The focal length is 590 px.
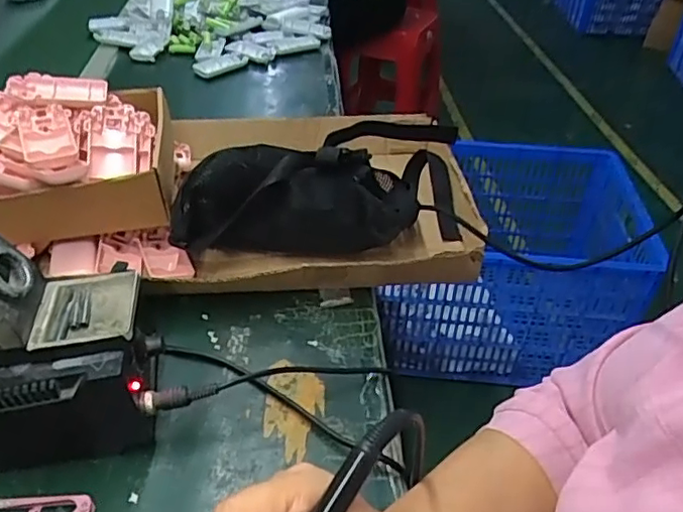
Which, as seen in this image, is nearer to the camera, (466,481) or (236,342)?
(466,481)

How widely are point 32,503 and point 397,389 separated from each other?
3.391 ft

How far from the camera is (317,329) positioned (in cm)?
57.0

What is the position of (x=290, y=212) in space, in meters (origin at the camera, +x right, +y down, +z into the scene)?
(-0.051, -0.044, 0.589)

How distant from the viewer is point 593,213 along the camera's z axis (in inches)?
58.48

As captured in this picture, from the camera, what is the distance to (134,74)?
1.13 meters

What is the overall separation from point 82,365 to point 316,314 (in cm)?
23.3

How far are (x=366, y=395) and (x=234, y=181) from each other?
0.24 m

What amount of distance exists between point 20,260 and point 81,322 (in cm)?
6.0

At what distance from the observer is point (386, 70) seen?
2.01 metres

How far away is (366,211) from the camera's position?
2.047ft

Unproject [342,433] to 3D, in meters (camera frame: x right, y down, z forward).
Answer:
(0.001, 0.144, 0.480)

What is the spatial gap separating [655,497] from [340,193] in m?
0.42

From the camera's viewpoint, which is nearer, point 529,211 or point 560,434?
point 560,434

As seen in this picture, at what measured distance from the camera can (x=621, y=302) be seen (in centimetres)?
122.9

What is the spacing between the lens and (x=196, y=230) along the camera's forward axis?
0.58 m

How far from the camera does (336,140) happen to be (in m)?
0.69

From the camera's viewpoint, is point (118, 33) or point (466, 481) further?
point (118, 33)

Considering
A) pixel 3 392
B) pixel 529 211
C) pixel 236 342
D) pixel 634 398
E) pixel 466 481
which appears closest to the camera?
pixel 634 398

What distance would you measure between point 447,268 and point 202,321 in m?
0.25

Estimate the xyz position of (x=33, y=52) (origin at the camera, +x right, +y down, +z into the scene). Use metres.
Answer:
(-0.656, -0.434, 1.252)

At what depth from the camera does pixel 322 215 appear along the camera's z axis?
0.60 m

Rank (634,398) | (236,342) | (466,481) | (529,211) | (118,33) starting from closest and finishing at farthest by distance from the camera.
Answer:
(634,398), (466,481), (236,342), (118,33), (529,211)
